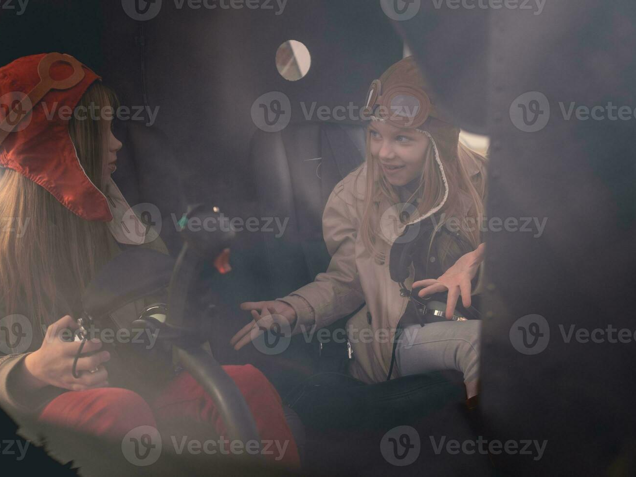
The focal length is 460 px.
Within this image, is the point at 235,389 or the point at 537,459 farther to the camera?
the point at 537,459

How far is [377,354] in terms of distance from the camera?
1.36 metres

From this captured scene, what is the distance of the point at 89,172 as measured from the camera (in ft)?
4.21

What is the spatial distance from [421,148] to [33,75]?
3.61 ft

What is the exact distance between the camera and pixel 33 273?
1.25 m

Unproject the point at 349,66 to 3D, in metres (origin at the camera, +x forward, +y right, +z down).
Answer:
(1.38, 0.09, -0.52)

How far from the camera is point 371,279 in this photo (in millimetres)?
1367

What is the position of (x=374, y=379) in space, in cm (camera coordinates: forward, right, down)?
(136, 17, 42)

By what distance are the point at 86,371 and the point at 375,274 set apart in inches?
33.9

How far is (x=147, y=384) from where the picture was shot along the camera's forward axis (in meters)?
1.28

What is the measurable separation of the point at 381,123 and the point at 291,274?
523 millimetres

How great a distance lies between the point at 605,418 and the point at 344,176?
3.61 feet

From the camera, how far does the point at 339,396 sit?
4.43 ft

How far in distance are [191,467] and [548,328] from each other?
1.15 meters

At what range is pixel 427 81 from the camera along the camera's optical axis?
4.34 ft

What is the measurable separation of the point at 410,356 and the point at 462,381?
168 millimetres

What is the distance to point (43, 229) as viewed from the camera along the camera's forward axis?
126cm

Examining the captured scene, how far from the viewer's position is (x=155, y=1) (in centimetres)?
135

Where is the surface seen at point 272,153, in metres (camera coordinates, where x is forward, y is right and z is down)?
(1.41, -0.14, -0.26)
